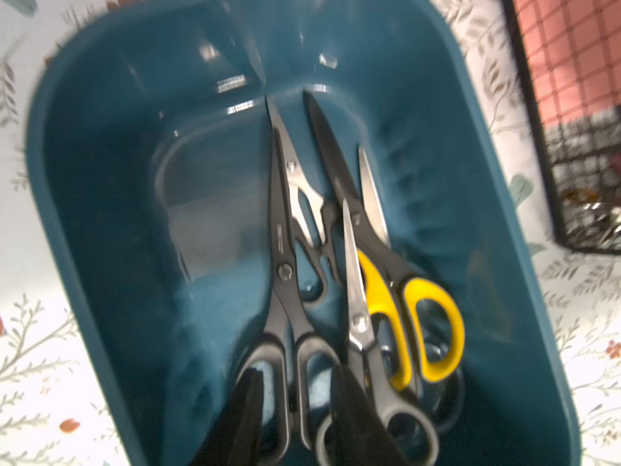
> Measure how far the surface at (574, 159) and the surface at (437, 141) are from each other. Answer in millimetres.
The distance is about 138 millimetres.
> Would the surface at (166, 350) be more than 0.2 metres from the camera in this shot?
no
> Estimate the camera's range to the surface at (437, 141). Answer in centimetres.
Estimated at 12.9 centimetres.
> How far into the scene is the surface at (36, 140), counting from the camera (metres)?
It's about 0.076 metres away.
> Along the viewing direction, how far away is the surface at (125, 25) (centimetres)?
Looks like 8.8 centimetres.
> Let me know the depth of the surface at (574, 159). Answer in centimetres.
19.4 centimetres or so.
